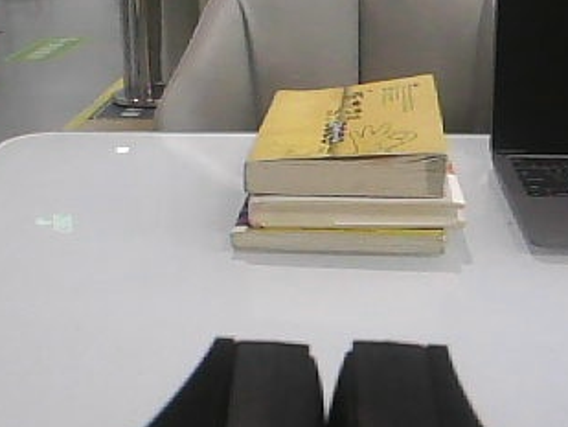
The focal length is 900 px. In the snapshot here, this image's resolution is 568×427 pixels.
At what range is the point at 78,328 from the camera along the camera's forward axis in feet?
1.835

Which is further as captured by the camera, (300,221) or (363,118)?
(363,118)

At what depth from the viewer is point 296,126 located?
731mm

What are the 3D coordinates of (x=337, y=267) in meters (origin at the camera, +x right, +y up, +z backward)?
(0.037, -0.038, -0.629)

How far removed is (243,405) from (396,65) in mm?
1008

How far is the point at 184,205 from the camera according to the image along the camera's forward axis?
752 millimetres

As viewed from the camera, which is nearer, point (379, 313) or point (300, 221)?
point (379, 313)

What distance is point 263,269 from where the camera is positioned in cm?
63.0

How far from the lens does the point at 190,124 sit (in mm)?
978

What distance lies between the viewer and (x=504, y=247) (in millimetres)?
653

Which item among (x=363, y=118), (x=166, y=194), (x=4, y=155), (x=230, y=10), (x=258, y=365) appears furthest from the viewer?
(x=230, y=10)

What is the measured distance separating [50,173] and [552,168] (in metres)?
0.453

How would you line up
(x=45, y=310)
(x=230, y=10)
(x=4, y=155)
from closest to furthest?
(x=45, y=310), (x=4, y=155), (x=230, y=10)

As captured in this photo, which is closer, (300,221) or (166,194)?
(300,221)

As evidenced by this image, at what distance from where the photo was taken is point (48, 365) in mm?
521

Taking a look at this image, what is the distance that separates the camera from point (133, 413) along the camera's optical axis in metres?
0.472

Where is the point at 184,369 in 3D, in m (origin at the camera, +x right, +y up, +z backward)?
(-0.056, -0.087, -0.512)

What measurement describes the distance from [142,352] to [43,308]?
0.094 m

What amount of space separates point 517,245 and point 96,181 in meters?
0.376

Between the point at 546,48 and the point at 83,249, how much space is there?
443mm

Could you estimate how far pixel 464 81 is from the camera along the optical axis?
41.18 inches

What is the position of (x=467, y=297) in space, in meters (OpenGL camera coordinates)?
(0.119, -0.054, -0.581)

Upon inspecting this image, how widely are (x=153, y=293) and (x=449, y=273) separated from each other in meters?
0.200
